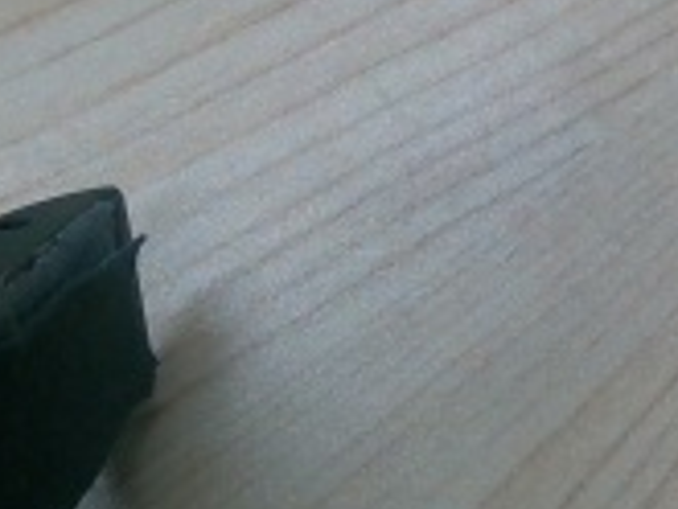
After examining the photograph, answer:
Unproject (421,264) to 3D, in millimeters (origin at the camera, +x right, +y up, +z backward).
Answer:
(10, -1, -101)

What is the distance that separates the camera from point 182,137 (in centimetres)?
11.2

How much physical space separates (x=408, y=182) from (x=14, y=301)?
0.155 ft

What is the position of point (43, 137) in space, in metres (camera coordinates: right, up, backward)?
(-0.034, 0.014, -0.114)

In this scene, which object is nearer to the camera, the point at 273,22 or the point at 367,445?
the point at 367,445

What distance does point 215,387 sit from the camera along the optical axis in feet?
0.33

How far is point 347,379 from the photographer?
0.10 m

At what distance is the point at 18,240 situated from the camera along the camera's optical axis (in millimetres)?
80

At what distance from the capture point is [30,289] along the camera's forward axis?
7.4 centimetres

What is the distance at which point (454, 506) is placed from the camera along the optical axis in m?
0.09

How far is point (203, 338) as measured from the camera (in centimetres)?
10.3

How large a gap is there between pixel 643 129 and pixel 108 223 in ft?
0.20

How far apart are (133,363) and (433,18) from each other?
0.06m

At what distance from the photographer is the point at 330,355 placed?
9.9cm

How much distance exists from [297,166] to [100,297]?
0.109 ft

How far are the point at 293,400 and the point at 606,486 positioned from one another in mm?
34

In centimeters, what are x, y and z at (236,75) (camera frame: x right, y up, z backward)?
(-1.2, 2.2, -11.4)

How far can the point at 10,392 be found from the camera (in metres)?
0.07
